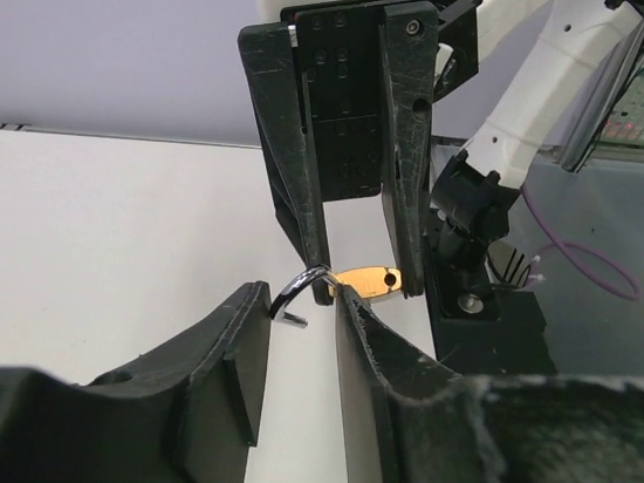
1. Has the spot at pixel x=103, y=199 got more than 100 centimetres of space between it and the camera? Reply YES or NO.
NO
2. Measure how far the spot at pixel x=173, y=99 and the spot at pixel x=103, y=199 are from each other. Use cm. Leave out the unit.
23.5
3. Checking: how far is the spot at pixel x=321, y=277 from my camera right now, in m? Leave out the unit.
0.194
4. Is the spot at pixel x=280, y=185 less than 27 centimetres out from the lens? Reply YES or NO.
YES
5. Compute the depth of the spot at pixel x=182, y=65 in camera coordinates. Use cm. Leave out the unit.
74.1
